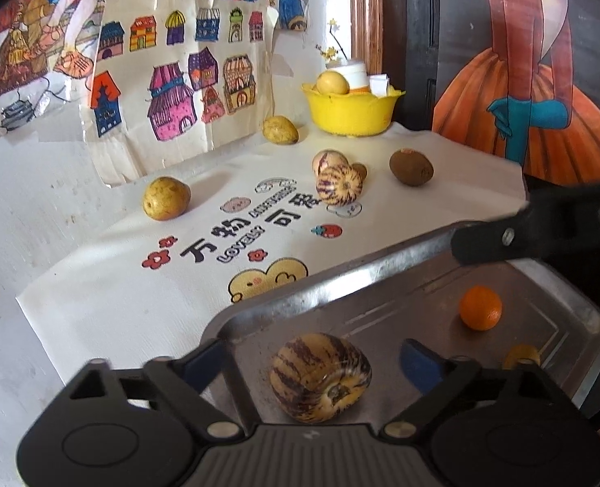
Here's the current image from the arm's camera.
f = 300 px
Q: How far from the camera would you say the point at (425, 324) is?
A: Approximately 207 mm
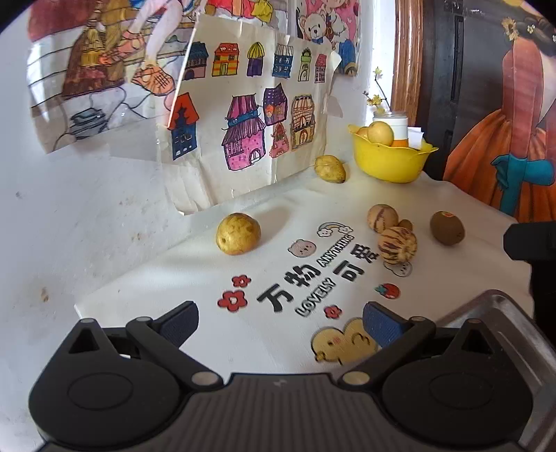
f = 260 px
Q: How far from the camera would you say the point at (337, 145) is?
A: Approximately 585 mm
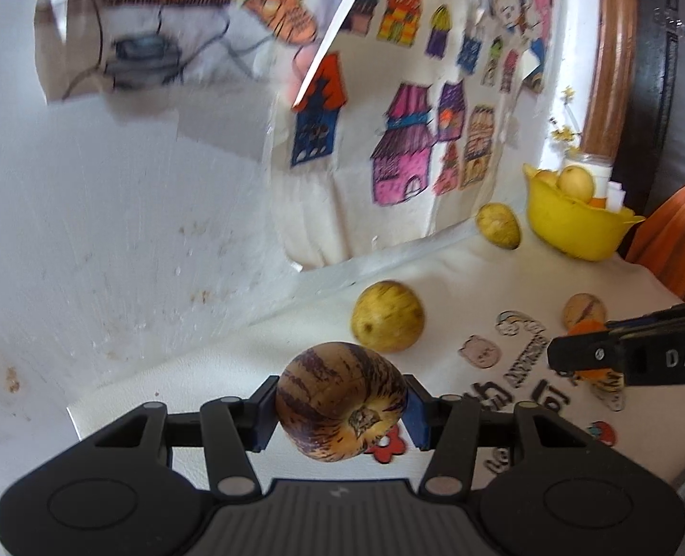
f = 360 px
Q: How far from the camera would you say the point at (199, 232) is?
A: Approximately 209 mm
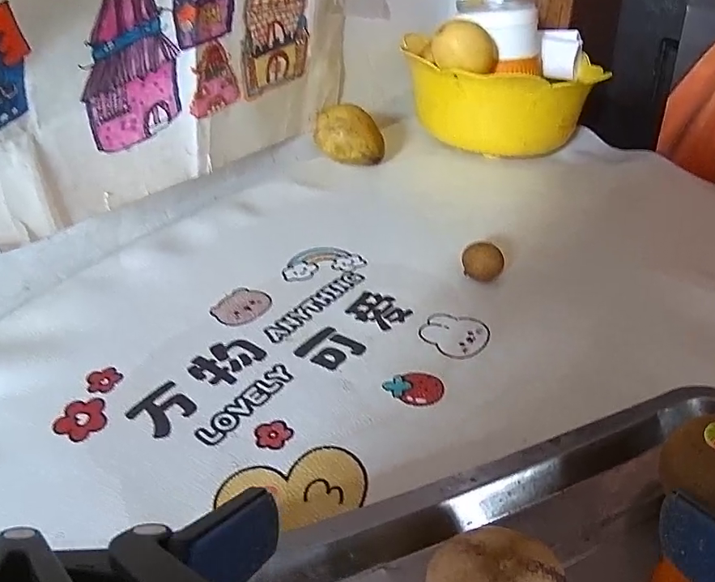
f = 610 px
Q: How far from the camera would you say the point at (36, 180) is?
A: Approximately 348 mm
